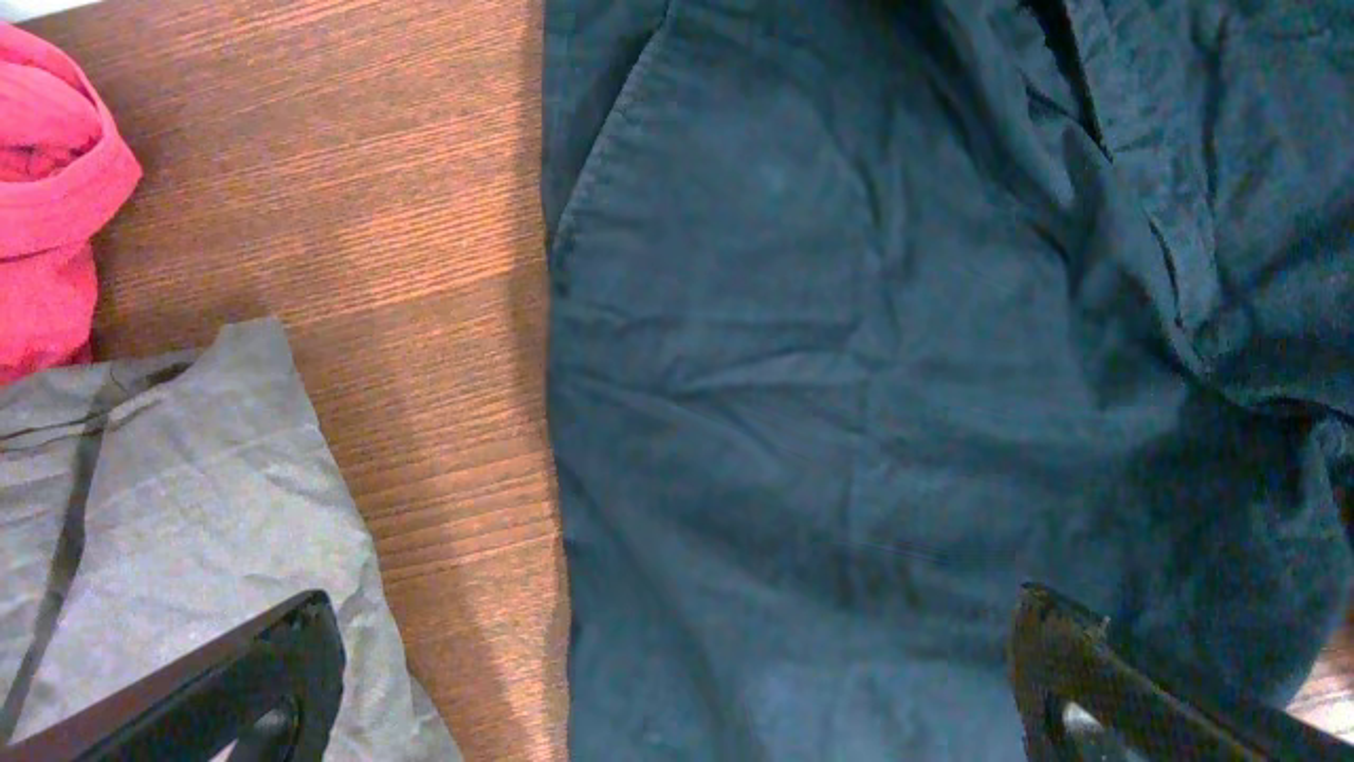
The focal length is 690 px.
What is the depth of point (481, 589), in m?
0.260
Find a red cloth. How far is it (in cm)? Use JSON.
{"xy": [68, 161], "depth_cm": 24.8}
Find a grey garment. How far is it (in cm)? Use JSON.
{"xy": [180, 517], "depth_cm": 21.7}
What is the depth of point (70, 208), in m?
0.240
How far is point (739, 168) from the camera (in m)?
0.271
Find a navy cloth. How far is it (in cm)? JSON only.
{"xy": [953, 229], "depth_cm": 27.0}
